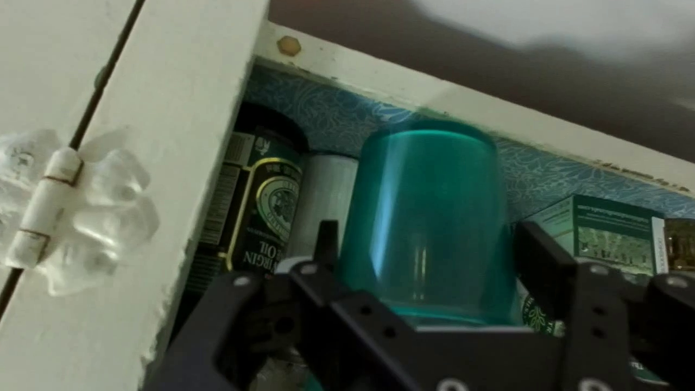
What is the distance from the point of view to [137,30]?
0.514 feet

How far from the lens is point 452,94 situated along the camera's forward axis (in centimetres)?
21.7

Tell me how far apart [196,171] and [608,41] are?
0.919 feet

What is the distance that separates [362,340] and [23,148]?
12.9 cm

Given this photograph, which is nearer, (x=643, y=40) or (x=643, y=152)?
(x=643, y=152)

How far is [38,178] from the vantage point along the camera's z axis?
0.426 ft

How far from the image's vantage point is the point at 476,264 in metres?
0.146

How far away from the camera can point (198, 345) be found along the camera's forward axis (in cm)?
8.8

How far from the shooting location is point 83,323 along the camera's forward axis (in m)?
0.125

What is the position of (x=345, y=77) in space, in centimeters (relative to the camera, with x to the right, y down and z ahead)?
(-0.3, -6.0, 20.2)

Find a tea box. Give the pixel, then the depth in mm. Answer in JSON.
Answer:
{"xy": [613, 227], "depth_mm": 268}

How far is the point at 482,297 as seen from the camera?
14.1cm

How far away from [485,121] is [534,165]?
0.175ft

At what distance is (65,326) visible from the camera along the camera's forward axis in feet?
0.404

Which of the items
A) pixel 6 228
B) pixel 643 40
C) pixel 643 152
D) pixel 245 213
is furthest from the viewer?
pixel 643 40

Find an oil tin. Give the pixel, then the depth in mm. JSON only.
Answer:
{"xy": [271, 200], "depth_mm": 219}

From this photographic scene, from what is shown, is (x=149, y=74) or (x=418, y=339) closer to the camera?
(x=418, y=339)

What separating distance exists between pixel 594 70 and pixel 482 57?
82mm

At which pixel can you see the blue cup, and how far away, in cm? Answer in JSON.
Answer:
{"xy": [434, 190], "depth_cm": 15.8}

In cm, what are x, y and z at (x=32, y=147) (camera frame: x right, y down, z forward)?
(-10.6, -1.7, 13.3)
